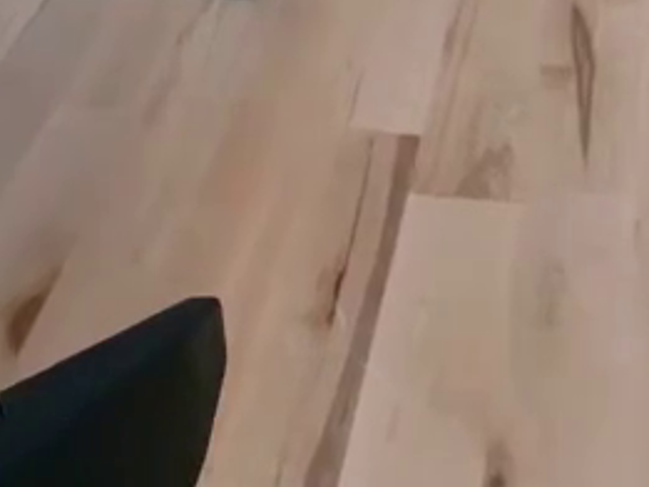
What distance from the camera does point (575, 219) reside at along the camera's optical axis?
31.0cm

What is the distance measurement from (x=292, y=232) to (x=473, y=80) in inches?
4.40

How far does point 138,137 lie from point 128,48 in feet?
0.212

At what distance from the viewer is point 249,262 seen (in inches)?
12.86

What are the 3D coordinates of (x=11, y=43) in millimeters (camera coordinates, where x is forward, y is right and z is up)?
(433, -161, 105)

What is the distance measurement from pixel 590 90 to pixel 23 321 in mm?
255

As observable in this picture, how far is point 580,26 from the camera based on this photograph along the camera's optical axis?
1.218 ft

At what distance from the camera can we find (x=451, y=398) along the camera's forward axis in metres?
0.279

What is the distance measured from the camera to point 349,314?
30.5cm

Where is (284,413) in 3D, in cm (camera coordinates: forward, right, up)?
(28.7, -1.3, -5.9)

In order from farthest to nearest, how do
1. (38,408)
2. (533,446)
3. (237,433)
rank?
(237,433) > (533,446) > (38,408)

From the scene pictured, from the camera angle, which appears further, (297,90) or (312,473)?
(297,90)

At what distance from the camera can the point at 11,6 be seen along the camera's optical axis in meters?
0.452

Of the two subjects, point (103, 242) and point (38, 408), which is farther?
point (103, 242)

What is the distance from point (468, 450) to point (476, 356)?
1.36 inches

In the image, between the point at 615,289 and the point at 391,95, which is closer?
the point at 615,289

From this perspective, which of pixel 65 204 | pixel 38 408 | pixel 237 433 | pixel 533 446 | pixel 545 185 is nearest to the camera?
pixel 38 408

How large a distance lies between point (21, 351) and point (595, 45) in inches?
10.95

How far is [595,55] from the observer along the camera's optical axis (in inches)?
14.09

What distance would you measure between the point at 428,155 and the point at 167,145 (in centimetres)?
11.8

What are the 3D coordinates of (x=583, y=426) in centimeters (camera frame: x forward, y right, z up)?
(26.5, 8.7, -6.1)

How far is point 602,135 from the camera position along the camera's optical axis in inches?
13.05

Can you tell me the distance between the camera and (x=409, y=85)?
0.367 m
